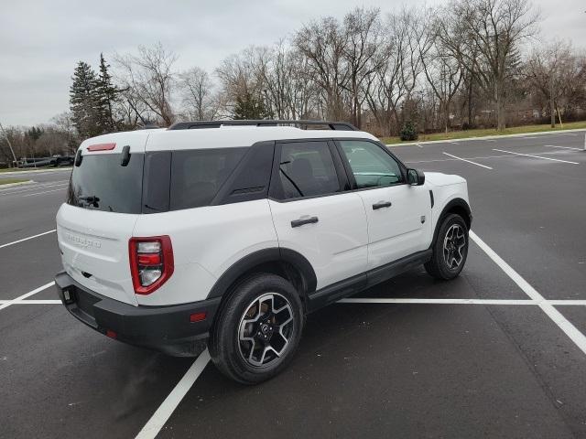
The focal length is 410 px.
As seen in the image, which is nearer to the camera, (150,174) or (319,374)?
(150,174)

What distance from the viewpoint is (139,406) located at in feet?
9.29

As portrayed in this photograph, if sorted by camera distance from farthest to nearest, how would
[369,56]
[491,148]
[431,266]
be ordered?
1. [369,56]
2. [491,148]
3. [431,266]

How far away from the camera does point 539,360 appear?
3.07 meters

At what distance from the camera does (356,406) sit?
2.69m

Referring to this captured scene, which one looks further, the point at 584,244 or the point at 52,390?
the point at 584,244

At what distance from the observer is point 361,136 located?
155 inches

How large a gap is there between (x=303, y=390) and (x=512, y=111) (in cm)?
6319

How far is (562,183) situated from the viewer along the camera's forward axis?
11289 mm

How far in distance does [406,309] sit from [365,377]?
1.28m

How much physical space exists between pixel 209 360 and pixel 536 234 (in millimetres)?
5618

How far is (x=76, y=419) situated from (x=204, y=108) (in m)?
71.1

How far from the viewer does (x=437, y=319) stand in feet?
12.6

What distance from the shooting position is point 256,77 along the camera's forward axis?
62562 millimetres

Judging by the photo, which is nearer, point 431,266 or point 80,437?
point 80,437

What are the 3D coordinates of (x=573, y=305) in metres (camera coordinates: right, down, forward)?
(2.68, 0.83, 3.94)

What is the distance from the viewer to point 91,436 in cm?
255

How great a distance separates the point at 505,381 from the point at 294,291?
1589mm

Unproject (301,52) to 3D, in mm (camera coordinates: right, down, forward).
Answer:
(1060, -20363, 50344)

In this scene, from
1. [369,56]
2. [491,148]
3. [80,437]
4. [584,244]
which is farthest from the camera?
[369,56]

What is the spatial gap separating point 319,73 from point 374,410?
51715 mm

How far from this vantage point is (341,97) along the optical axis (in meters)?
52.4

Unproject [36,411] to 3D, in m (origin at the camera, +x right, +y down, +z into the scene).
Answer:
(-1.77, 1.32, 2.85)
